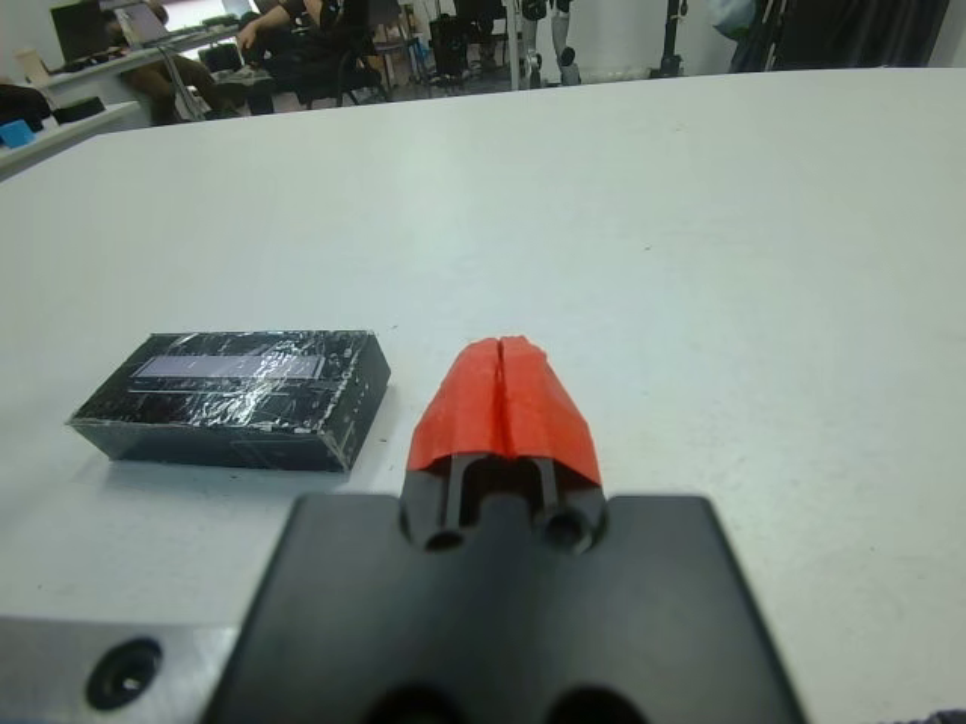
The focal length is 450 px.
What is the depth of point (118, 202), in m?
0.449
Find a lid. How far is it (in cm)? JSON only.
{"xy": [227, 397], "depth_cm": 17.2}
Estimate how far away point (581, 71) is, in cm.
279.6
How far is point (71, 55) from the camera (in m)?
1.987
